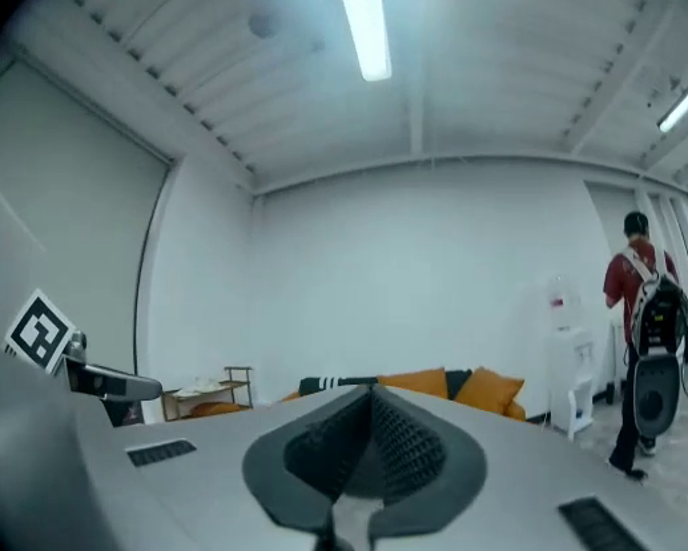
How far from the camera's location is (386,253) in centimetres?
196.5

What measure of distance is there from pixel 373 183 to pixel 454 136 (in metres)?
1.11

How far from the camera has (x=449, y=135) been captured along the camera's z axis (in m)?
1.86

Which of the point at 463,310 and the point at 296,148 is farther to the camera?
the point at 296,148

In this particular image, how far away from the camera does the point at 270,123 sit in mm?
1734

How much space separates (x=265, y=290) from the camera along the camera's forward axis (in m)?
2.24

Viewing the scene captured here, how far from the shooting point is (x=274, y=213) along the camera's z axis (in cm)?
248.2

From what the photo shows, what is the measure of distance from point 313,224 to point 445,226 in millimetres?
1435

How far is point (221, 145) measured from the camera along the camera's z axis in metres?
1.84

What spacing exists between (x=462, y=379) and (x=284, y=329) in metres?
1.79

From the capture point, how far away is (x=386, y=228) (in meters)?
2.03

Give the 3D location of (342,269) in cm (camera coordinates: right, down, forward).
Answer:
(-1.5, -6.1, 205.1)

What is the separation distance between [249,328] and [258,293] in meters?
0.41

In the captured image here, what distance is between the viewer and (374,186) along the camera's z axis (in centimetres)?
219.6

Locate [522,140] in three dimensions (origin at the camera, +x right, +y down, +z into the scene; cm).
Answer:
(213.6, -173.0, 166.6)

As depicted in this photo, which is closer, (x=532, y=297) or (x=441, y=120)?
(x=532, y=297)

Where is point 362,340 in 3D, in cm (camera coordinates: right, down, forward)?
(16.8, 60.5, 182.1)

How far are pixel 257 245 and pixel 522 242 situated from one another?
300.7cm

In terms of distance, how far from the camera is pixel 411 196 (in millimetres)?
2046

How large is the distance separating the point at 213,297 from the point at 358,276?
1439mm

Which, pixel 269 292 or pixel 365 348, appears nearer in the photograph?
pixel 365 348
